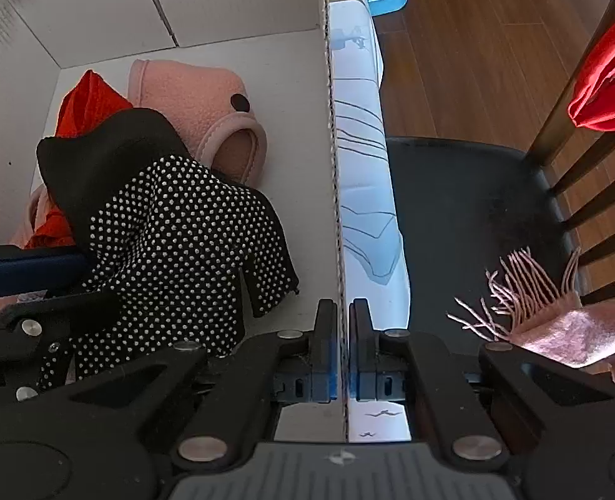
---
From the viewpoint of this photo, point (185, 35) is thirty centimetres away.
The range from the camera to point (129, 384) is eight centimetres.
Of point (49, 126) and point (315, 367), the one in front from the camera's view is point (315, 367).
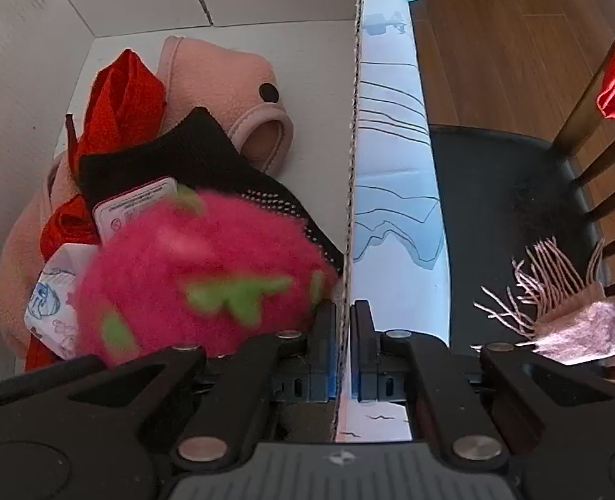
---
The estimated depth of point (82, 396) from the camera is seven centimetres.
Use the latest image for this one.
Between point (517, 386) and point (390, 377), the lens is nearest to point (517, 386).
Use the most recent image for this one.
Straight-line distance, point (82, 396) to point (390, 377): six centimetres.
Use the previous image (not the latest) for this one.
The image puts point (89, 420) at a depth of six centimetres.
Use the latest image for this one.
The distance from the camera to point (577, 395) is seven centimetres.
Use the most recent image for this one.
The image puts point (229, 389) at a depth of eight centimetres.
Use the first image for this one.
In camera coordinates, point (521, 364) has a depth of eight centimetres.
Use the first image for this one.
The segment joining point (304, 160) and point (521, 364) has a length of twenty-two centimetres.
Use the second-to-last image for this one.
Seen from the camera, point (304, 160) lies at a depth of twenty-seven centimetres.
